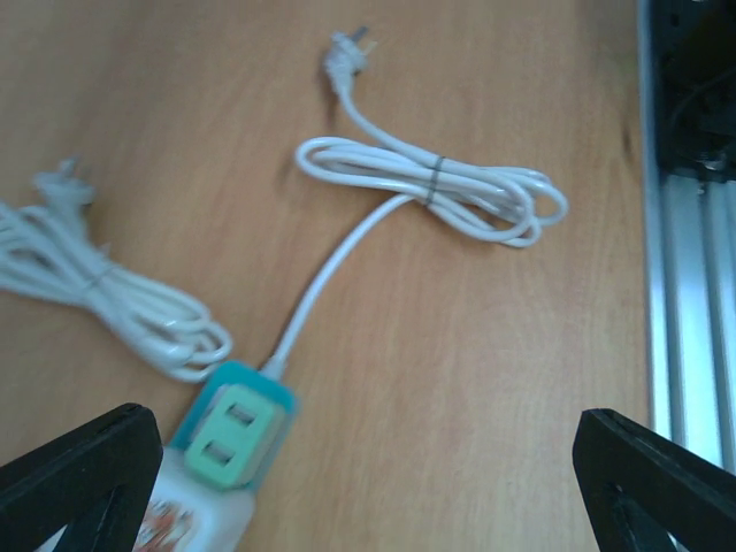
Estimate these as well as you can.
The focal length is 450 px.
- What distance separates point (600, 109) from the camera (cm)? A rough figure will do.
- 36 centimeters
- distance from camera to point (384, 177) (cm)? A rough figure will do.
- 30 centimeters
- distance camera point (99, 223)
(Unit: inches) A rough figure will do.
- 12 inches
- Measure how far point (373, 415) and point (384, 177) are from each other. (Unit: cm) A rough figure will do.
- 15 centimeters
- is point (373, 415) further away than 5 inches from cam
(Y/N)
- Y
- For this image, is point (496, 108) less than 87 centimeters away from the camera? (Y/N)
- Y
